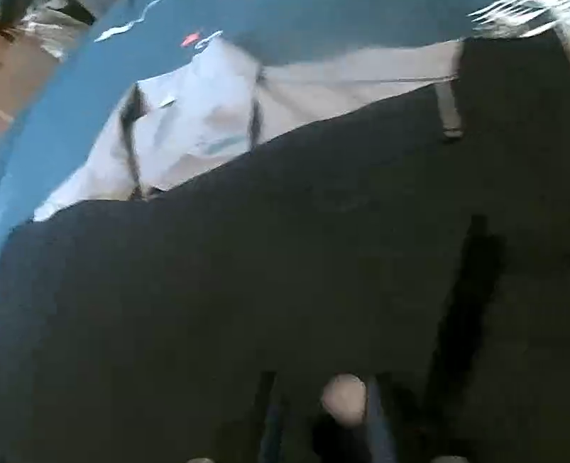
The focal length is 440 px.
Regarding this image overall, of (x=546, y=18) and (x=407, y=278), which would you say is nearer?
(x=407, y=278)

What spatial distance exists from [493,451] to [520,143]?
107 millimetres

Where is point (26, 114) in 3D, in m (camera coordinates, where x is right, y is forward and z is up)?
(-0.522, 0.751, 0.246)

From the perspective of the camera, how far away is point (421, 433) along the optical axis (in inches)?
3.26

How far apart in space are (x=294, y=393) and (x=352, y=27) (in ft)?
0.677

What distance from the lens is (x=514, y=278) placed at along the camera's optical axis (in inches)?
4.44

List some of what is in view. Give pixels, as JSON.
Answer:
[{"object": "waistband", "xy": [253, 102]}]

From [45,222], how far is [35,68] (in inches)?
64.73

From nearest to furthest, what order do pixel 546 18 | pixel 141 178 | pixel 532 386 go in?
1. pixel 532 386
2. pixel 546 18
3. pixel 141 178

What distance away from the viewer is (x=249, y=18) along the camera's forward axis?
344 millimetres

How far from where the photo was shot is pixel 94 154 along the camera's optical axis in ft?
1.107

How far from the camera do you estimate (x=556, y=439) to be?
0.083 metres

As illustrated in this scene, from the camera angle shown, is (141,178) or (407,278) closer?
(407,278)

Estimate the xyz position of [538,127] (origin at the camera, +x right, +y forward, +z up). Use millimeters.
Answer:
(93, 140, 41)

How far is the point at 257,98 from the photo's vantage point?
22.9cm

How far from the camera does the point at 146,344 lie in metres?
0.183

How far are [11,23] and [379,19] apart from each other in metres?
2.137

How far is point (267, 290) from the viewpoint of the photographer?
0.532 ft
